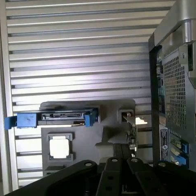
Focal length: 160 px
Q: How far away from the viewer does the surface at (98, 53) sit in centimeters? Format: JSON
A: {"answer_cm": 37.6}
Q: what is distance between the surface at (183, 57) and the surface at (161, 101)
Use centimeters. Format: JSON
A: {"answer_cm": 13.4}
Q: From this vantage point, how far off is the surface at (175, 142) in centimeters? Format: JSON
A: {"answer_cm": 30.2}
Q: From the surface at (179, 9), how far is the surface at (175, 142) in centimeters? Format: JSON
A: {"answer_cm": 23.0}
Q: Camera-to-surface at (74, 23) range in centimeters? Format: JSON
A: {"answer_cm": 37.7}
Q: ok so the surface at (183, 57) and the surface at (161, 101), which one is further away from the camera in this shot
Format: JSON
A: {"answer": "surface at (161, 101)"}
